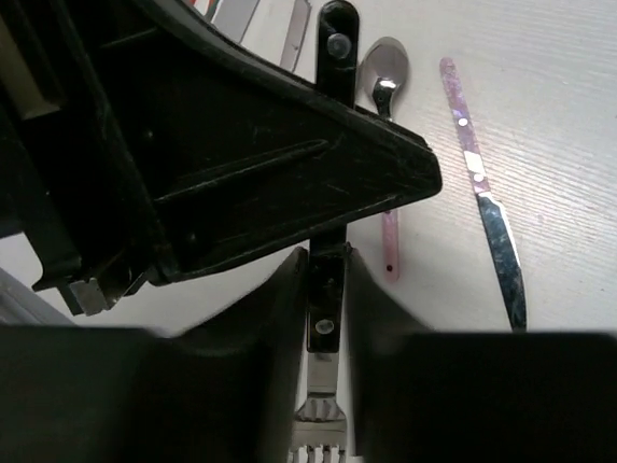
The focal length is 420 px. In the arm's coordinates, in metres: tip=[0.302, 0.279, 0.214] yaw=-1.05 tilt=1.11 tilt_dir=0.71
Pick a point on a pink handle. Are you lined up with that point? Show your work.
Pink handle: pixel (391, 230)
Going straight down, the gripper lands at: (327, 257)
Gap right in the picture: about -0.027 m, ignoring height (the point only appears right of the landing spot because of the viewpoint)
Gap up in the picture: about 0.036 m
Picture right, in the arm's axes = (cos(yaw), sin(yaw)) = (cos(-1.05), sin(-1.05)) = (0.498, -0.867)
Picture up, in the arm's axes = (-sin(yaw), cos(yaw)) = (0.867, 0.498)
Move = gap right * picture right + gap up * picture up = -0.027 * (0.498, -0.867) + 0.036 * (0.867, 0.498) = (0.018, 0.041) m
New position = tip + move = (0.302, 0.279) + (0.018, 0.041) = (0.320, 0.320) m
Length of the move = sqrt(0.018^2 + 0.041^2) = 0.045 m
Lined up (within 0.02 m)? 0.045 >= 0.02, so no
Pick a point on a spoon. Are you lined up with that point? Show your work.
Spoon: pixel (383, 72)
Going straight down, the gripper lands at: (327, 257)
Gap right in the picture: about -0.029 m, ignoring height (the point only appears right of the landing spot because of the viewpoint)
Gap up in the picture: about 0.171 m
Picture right, in the arm's axes = (cos(yaw), sin(yaw)) = (cos(-1.05), sin(-1.05)) = (0.498, -0.867)
Picture up, in the arm's axes = (-sin(yaw), cos(yaw)) = (0.867, 0.498)
Move = gap right * picture right + gap up * picture up = -0.029 * (0.498, -0.867) + 0.171 * (0.867, 0.498) = (0.134, 0.110) m
New position = tip + move = (0.302, 0.279) + (0.134, 0.110) = (0.436, 0.389) m
Length of the move = sqrt(0.134^2 + 0.110^2) = 0.173 m
Lined up (within 0.02 m)? 0.173 >= 0.02, so no
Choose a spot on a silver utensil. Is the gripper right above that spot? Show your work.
Silver utensil: pixel (499, 234)
Going straight down, the gripper lands at: (327, 257)
Gap right in the picture: about 0.055 m
Gap up in the picture: about 0.030 m
Picture right, in the arm's axes = (cos(yaw), sin(yaw)) = (cos(-1.05), sin(-1.05)) = (0.498, -0.867)
Picture up, in the arm's axes = (-sin(yaw), cos(yaw)) = (0.867, 0.498)
Move = gap right * picture right + gap up * picture up = 0.055 * (0.498, -0.867) + 0.030 * (0.867, 0.498) = (0.053, -0.033) m
New position = tip + move = (0.302, 0.279) + (0.053, -0.033) = (0.355, 0.246) m
Length of the move = sqrt(0.053^2 + (-0.033)^2) = 0.062 m
Lined up (within 0.02 m)? 0.062 >= 0.02, so no
